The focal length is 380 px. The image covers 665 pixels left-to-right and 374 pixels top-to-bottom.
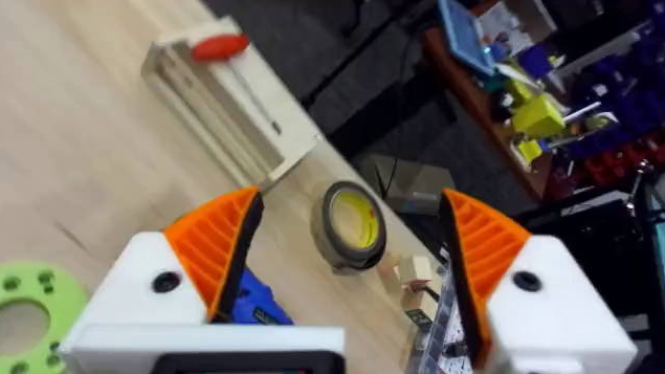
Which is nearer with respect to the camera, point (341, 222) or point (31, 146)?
point (31, 146)

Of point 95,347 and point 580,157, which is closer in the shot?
point 95,347

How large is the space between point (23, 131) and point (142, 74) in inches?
4.98

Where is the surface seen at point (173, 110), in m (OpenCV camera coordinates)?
(-0.174, -0.084, 0.421)

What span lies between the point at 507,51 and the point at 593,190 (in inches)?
48.16

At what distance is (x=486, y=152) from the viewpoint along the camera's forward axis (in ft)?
9.648

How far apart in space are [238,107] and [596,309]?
37.4 cm

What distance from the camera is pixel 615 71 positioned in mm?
2960

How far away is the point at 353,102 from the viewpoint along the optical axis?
2.162 meters

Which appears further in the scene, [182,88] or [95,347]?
[182,88]

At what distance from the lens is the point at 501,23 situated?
148.1cm

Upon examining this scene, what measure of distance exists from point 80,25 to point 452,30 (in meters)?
1.144

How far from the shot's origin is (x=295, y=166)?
50.3cm

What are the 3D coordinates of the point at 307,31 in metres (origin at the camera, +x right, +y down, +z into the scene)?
(-0.141, -0.874, 2.146)

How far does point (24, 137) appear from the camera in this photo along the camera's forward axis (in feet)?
1.072

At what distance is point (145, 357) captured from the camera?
0.322 feet

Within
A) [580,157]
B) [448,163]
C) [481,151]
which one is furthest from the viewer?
[580,157]

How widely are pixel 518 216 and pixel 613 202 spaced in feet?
1.852

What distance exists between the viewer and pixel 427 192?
79.82 inches

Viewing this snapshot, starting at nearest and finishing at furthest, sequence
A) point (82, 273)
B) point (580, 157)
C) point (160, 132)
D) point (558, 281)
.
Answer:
point (558, 281) → point (82, 273) → point (160, 132) → point (580, 157)

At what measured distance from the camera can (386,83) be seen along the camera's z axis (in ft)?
8.114

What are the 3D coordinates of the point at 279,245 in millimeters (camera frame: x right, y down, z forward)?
(-61, 67, 441)

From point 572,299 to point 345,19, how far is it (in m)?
2.582
